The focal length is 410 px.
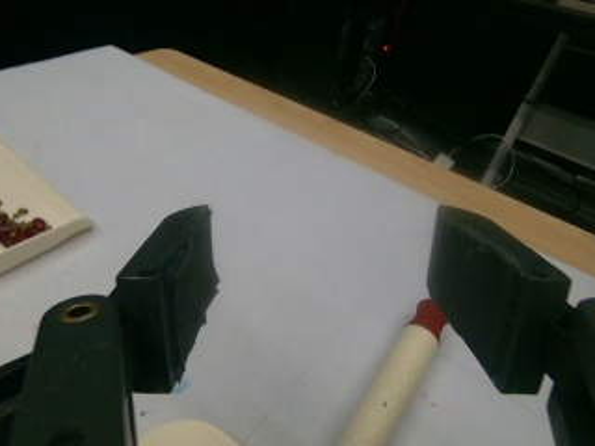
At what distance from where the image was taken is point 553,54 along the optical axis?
1.250 meters

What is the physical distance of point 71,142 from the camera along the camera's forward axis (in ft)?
1.257

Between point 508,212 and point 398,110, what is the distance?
63.45 inches

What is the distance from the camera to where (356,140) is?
483 millimetres

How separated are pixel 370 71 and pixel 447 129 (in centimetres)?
42.0

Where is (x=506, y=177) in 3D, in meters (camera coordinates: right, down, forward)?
(0.777, -0.169, 1.513)

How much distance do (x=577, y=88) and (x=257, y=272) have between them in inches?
58.38

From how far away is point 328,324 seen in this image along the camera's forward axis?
26.4 centimetres

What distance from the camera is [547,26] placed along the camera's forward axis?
2.881 feet

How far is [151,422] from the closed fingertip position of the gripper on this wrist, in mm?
155

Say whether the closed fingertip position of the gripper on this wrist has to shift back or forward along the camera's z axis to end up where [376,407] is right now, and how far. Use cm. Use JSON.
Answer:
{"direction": "forward", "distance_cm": 8.9}

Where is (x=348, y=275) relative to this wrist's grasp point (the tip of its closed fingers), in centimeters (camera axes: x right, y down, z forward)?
(3.1, 3.3, 18.6)

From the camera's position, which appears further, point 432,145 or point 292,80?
point 432,145

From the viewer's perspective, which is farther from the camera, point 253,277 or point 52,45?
point 52,45

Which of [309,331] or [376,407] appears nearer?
[376,407]

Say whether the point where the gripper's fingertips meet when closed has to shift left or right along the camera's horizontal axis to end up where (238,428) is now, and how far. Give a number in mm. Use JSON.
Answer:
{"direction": "left", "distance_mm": 37}

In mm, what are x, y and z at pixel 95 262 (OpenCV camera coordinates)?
(-140, 28, 277)

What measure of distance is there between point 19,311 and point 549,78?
1.595 meters

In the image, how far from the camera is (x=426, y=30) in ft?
5.465

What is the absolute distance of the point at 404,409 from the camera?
210 millimetres

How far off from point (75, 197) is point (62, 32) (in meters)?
0.959

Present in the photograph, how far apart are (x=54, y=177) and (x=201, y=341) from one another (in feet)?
0.691

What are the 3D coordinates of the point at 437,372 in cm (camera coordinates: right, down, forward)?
(8.5, 9.1, 24.7)

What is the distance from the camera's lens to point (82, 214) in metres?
0.307

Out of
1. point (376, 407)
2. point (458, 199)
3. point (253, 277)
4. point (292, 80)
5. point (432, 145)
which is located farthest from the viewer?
point (432, 145)

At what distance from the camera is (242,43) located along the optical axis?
1407 mm

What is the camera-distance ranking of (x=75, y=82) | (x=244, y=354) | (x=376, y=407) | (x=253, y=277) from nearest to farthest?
(x=376, y=407) → (x=244, y=354) → (x=253, y=277) → (x=75, y=82)
